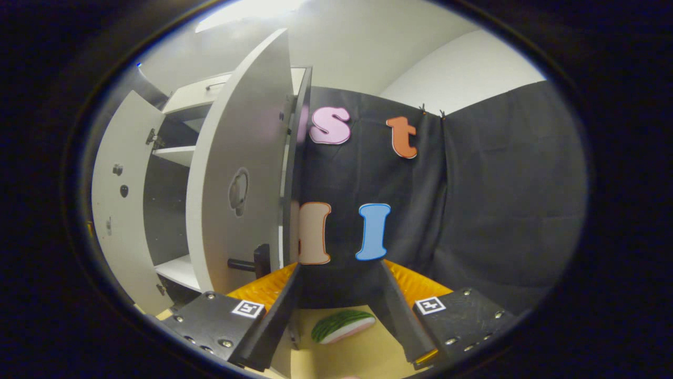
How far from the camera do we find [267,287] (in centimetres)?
9.6

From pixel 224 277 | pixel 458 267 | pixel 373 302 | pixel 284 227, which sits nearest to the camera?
pixel 224 277

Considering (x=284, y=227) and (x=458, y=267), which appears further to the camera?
(x=458, y=267)

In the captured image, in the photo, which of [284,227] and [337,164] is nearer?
[284,227]

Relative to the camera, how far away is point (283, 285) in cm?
10.4

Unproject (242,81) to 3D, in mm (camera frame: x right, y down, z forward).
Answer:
(-83, -110, 97)

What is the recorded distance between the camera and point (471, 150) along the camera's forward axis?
2.240 feet

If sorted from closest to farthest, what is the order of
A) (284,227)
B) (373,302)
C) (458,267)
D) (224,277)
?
(224,277) → (284,227) → (458,267) → (373,302)

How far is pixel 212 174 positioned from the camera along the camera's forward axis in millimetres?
91

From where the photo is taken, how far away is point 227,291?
8.8 cm

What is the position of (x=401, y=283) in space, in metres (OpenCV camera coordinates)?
(0.045, 0.072, 0.097)

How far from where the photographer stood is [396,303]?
0.079m

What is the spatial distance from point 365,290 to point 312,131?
954mm

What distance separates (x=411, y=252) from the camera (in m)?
0.789

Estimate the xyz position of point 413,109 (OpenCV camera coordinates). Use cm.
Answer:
(47.8, -59.9, 86.5)

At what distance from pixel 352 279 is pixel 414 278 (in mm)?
764

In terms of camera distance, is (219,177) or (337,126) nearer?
(219,177)

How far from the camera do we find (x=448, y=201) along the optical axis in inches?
31.79

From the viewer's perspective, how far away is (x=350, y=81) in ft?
5.779

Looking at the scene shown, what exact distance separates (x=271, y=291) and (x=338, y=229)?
2.128ft

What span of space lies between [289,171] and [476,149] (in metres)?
0.932

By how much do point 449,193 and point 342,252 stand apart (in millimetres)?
694

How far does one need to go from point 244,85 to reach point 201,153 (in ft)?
0.274
